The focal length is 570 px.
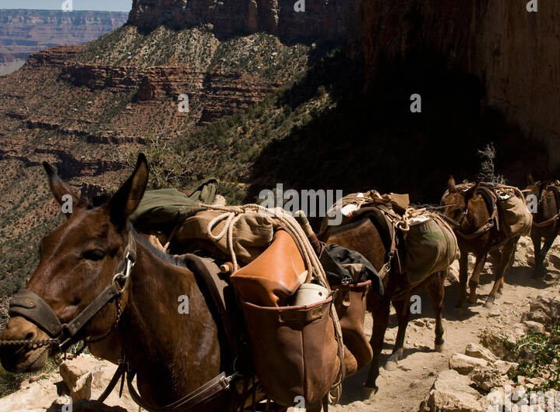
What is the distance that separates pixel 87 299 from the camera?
9.59 feet

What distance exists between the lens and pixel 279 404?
4.42 metres

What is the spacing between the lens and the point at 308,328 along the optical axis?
372cm

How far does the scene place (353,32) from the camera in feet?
237

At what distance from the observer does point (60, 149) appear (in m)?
79.0

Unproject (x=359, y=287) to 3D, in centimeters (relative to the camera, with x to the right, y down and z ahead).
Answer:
(71, 73, 502)

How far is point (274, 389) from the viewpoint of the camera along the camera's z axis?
3.70m

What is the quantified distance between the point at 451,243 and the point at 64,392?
491 cm

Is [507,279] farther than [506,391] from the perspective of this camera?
Yes

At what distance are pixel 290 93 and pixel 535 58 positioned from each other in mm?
40480

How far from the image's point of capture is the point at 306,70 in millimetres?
72412

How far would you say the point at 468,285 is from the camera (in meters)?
10.0

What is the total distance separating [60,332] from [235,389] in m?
1.46

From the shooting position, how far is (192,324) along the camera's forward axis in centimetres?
356

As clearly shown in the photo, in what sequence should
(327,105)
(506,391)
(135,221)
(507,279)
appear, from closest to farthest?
(135,221), (506,391), (507,279), (327,105)

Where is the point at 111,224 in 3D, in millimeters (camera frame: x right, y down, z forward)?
(-894, 101, 3073)

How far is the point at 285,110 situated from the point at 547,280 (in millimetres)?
50603

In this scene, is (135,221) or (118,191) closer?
(118,191)

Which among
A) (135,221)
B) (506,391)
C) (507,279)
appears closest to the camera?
(135,221)

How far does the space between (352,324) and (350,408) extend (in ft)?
6.76

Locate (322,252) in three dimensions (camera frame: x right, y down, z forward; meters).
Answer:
(0.36, 0.39, 4.74)

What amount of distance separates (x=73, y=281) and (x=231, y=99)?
7493cm

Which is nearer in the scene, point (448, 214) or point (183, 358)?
point (183, 358)
